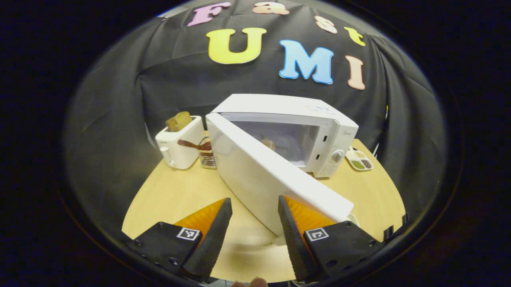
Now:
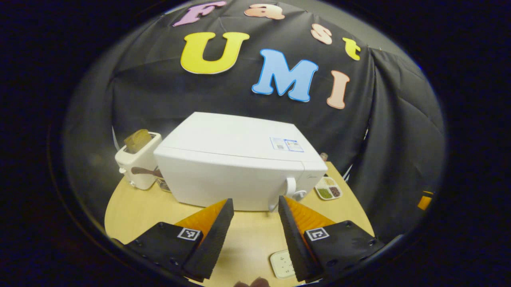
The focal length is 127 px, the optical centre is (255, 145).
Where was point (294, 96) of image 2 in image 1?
[318, 79]
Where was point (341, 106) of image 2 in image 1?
[362, 87]
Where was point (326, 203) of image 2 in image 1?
[359, 173]
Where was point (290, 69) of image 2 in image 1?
[309, 56]
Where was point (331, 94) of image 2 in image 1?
[351, 76]
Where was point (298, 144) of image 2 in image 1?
[330, 110]
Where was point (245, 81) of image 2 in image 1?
[271, 68]
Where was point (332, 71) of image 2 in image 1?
[346, 56]
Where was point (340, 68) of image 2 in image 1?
[352, 53]
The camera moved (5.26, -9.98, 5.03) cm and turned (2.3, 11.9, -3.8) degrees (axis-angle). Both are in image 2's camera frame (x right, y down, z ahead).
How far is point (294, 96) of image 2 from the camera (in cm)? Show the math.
Match in image 1: (318, 79)
Lens distortion: too large to triangulate
Estimated depth ~ 66.3 cm
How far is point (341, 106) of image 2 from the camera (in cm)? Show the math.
Match in image 1: (362, 87)
Lens distortion: too large to triangulate
Estimated depth ~ 70.4 cm
